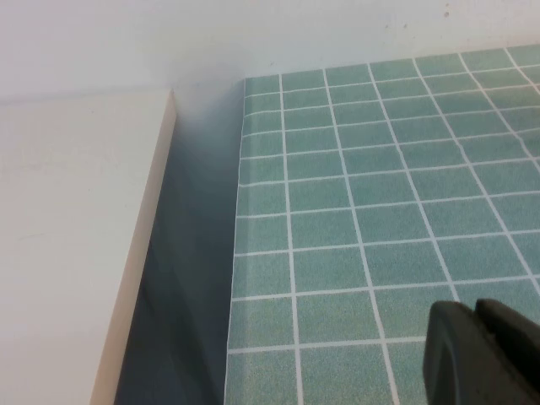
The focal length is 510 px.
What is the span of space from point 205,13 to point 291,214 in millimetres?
295

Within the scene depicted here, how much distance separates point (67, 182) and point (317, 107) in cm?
27.8

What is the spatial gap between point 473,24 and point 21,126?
22.15 inches

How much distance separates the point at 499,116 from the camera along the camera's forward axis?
1.628ft

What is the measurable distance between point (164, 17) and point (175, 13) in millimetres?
14

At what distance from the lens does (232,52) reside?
62.1 cm

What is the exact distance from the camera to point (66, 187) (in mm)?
528

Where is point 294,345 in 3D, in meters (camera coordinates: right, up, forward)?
(0.018, -0.089, 0.331)

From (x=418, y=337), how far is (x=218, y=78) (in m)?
0.435

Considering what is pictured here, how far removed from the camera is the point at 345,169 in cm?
46.7

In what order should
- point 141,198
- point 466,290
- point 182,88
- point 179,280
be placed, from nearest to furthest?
point 466,290, point 141,198, point 182,88, point 179,280

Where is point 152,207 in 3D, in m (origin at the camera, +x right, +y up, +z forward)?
(-0.117, 0.002, 0.521)

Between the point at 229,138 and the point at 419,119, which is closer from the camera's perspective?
the point at 419,119

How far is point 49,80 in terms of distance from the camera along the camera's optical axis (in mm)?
653

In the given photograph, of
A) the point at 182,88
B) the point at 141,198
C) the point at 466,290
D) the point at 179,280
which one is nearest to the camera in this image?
the point at 466,290

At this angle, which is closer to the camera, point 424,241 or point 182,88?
point 424,241

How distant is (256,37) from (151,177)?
21.6cm

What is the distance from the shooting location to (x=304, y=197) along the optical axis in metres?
0.445

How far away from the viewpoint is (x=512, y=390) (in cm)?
7.4

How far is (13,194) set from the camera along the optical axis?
0.534 m

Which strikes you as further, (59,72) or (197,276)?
(197,276)

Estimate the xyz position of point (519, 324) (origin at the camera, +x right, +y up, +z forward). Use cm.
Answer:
(4.8, -2.2, 9.7)

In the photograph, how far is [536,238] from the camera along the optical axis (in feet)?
1.215
